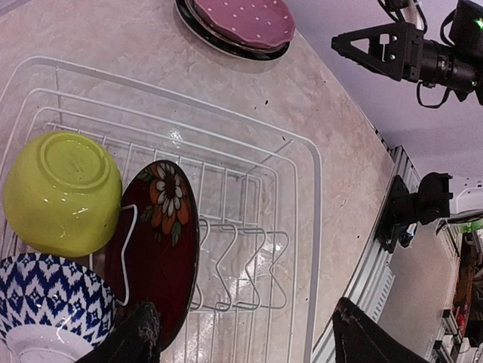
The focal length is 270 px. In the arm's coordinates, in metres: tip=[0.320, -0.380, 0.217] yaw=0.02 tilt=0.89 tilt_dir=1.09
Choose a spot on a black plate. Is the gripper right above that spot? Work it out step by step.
Black plate: pixel (189, 19)
Spot straight below the gripper: (193, 296)
Offset right in the image ≈ 0.009 m
Offset up in the image ≈ 0.346 m
Image right, in the arm's axes = (cos(yaw), sin(yaw)) = (cos(0.02), sin(0.02)) = (1.000, 0.020)
Image up, in the arm's axes = (-sin(yaw), cos(yaw)) = (-0.020, 1.000)
Move = offset right × image right + offset up × image up = 0.009 × (1.000, 0.020) + 0.346 × (-0.020, 1.000) = (0.002, 0.346) m
Goal = tip + move = (0.320, -0.380) + (0.002, 0.346) = (0.322, -0.034) m
Length of the move = √(0.002² + 0.346²) = 0.346 m
Lined up (within 0.02 m)? 0.346 ≥ 0.02, so no
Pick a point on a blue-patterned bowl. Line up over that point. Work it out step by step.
Blue-patterned bowl: pixel (57, 306)
Spot straight below the gripper: (193, 296)
Offset right in the image ≈ -0.083 m
Offset up in the image ≈ -0.015 m
Image right, in the arm's axes = (cos(yaw), sin(yaw)) = (cos(0.02), sin(0.02)) = (1.000, 0.020)
Image up, in the arm's axes = (-sin(yaw), cos(yaw)) = (-0.020, 1.000)
Move = offset right × image right + offset up × image up = -0.083 × (1.000, 0.020) + (-0.015) × (-0.020, 1.000) = (-0.083, -0.017) m
Goal = tip + move = (0.320, -0.380) + (-0.083, -0.017) = (0.237, -0.397) m
Length of the move = √((-0.083)² + (-0.017)²) = 0.085 m
Lined up before moving (within 0.02 m)? 0.085 ≥ 0.02, so no
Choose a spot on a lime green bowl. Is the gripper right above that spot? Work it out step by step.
Lime green bowl: pixel (63, 188)
Spot straight below the gripper: (193, 296)
Offset right in the image ≈ -0.085 m
Offset up in the image ≈ 0.063 m
Image right, in the arm's axes = (cos(yaw), sin(yaw)) = (cos(0.02), sin(0.02)) = (1.000, 0.020)
Image up, in the arm's axes = (-sin(yaw), cos(yaw)) = (-0.020, 1.000)
Move = offset right × image right + offset up × image up = -0.085 × (1.000, 0.020) + 0.063 × (-0.020, 1.000) = (-0.086, 0.061) m
Goal = tip + move = (0.320, -0.380) + (-0.086, 0.061) = (0.234, -0.319) m
Length of the move = √((-0.086)² + 0.061²) = 0.105 m
Lined up (within 0.02 m)? 0.105 ≥ 0.02, so no
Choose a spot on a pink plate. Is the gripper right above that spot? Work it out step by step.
Pink plate: pixel (262, 24)
Spot straight below the gripper: (193, 296)
Offset right in the image ≈ 0.130 m
Offset up in the image ≈ 0.385 m
Image right, in the arm's axes = (cos(yaw), sin(yaw)) = (cos(0.02), sin(0.02)) = (1.000, 0.020)
Image up, in the arm's axes = (-sin(yaw), cos(yaw)) = (-0.020, 1.000)
Move = offset right × image right + offset up × image up = 0.130 × (1.000, 0.020) + 0.385 × (-0.020, 1.000) = (0.122, 0.388) m
Goal = tip + move = (0.320, -0.380) + (0.122, 0.388) = (0.442, 0.008) m
Length of the move = √(0.122² + 0.388²) = 0.407 m
Lined up (within 0.02 m)? 0.407 ≥ 0.02, so no
